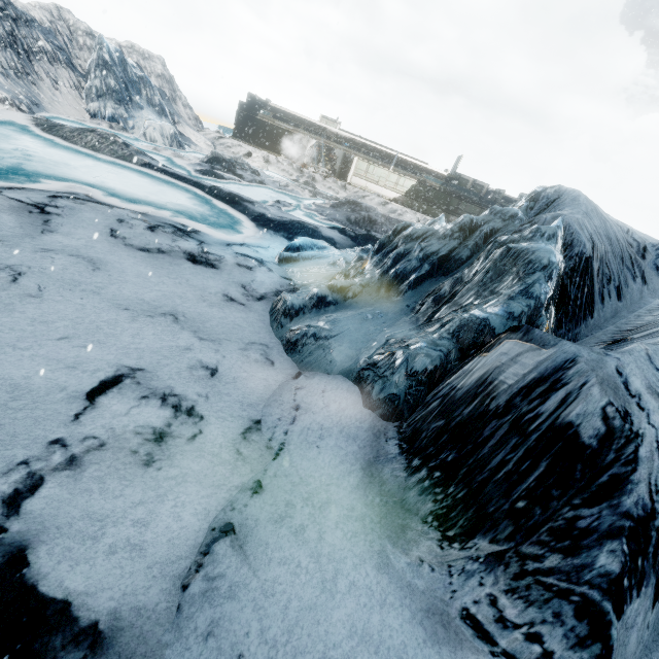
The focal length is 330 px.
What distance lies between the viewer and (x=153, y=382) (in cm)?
525

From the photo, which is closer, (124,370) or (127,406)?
(127,406)

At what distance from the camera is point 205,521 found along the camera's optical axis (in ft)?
12.6

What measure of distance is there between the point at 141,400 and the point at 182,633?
9.64ft

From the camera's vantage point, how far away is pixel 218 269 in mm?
9523

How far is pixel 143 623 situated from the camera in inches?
114

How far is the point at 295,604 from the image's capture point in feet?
10.3

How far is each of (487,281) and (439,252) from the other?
203cm

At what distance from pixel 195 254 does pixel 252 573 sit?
851cm

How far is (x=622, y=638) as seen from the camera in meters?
2.56

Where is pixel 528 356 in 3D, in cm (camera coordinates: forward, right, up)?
(378, 228, -31)

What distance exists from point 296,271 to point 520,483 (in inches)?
363

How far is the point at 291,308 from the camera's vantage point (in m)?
7.79

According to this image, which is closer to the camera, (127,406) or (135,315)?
(127,406)

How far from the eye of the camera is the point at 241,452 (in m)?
4.73

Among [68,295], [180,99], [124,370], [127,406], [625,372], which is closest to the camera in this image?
[625,372]

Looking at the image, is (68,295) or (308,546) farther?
(68,295)

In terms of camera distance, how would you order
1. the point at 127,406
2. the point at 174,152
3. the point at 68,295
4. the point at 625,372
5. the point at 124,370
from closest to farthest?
the point at 625,372 → the point at 127,406 → the point at 124,370 → the point at 68,295 → the point at 174,152

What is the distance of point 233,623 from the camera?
2975 millimetres

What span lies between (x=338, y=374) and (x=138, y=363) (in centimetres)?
349

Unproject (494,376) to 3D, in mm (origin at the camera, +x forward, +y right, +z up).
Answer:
(3977, 1994, -565)

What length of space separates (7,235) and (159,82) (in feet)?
104

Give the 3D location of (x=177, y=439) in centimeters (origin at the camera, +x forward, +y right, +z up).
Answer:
(454, -209, -151)
